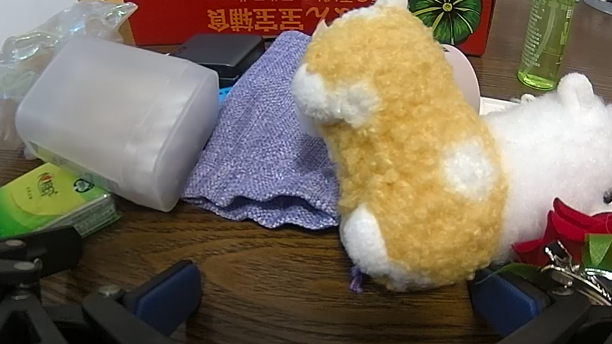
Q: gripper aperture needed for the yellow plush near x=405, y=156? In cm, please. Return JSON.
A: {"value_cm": 5.0}
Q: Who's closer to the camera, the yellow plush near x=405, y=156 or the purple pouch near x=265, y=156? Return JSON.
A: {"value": "yellow plush"}
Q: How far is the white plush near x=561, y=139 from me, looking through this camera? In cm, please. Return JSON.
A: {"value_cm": 12.8}
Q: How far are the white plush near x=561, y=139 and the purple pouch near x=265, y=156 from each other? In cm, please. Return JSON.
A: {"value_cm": 12.9}
